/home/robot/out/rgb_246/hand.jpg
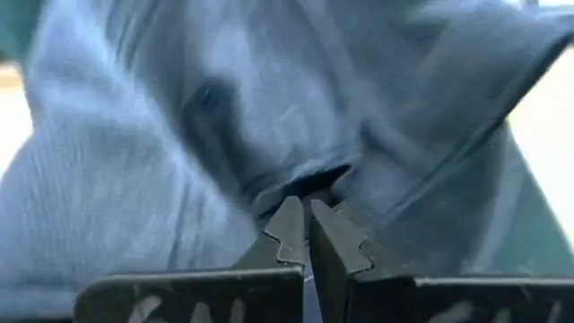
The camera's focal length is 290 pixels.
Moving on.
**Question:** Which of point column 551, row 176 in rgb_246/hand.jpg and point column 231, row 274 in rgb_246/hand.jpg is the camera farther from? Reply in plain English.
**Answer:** Point column 551, row 176 in rgb_246/hand.jpg lies farther out.

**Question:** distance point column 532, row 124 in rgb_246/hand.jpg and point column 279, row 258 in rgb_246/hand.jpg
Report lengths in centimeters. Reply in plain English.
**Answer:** Best guess: 38.6 cm.

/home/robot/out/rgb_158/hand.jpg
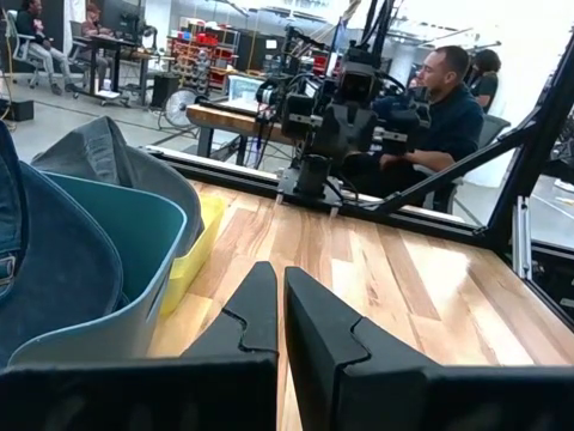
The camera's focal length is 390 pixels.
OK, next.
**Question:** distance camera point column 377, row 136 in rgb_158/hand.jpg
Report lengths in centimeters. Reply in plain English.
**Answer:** Around 58.6 cm.

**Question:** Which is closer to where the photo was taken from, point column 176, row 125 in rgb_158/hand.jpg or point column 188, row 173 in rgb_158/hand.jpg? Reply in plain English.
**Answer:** Point column 188, row 173 in rgb_158/hand.jpg is in front.

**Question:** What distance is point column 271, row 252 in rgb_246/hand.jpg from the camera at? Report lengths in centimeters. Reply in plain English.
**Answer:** Its depth is about 6.6 cm.

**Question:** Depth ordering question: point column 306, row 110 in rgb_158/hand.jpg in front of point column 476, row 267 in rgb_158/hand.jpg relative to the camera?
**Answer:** yes

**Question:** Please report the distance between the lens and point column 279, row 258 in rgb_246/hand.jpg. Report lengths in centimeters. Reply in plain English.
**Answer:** Estimated at 6.4 cm.

